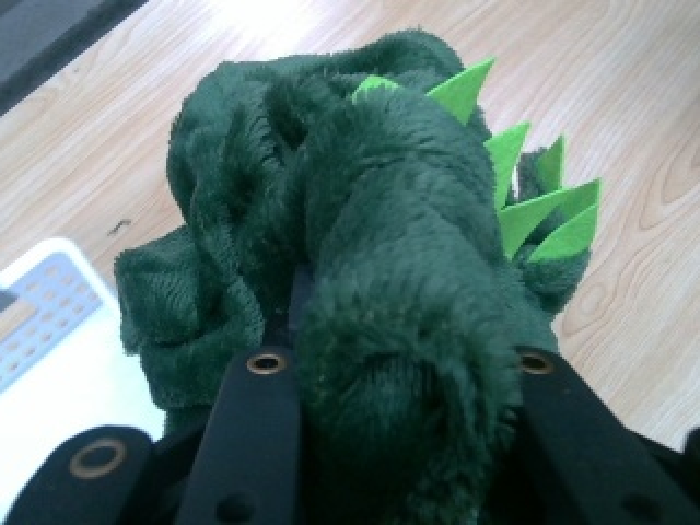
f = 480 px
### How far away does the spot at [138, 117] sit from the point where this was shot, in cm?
The depth is 39.1 cm.

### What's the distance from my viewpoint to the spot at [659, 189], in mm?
350 mm from the camera.

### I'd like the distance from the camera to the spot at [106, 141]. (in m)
0.384 m, roughly.

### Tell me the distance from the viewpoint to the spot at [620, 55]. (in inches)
Approximately 15.4 in.

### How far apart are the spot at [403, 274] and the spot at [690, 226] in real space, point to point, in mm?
Roughly 355 mm in a straight line.

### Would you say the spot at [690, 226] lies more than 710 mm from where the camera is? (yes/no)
No

